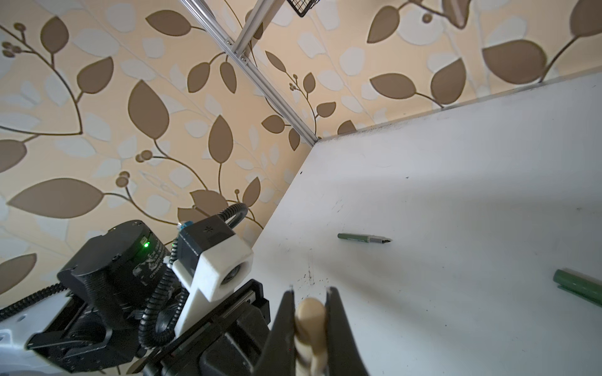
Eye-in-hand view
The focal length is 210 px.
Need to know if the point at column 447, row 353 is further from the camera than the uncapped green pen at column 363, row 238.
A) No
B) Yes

A)

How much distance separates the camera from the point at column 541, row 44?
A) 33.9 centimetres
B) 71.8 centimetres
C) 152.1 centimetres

A)

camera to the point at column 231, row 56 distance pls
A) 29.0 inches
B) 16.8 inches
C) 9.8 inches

A)

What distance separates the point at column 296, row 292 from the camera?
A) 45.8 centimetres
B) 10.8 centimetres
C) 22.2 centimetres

A)

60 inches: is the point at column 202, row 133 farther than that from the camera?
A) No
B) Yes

A)

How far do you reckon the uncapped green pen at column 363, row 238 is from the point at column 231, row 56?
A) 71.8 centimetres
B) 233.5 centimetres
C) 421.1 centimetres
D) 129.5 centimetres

A)

